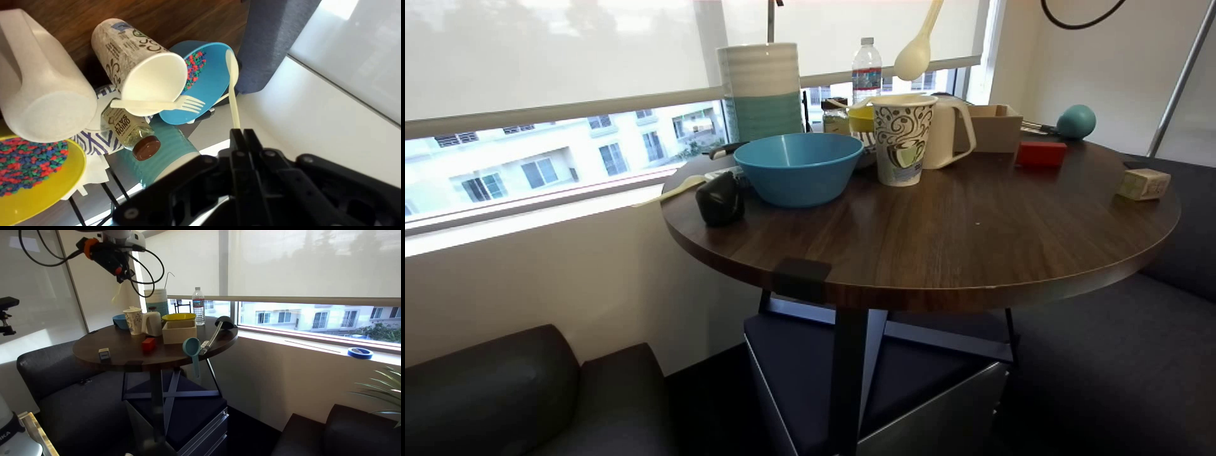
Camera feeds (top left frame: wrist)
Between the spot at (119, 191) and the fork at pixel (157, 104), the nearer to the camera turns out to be the fork at pixel (157, 104).
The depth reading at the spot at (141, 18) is 13.2 inches.
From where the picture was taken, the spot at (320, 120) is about 63.2 inches away.
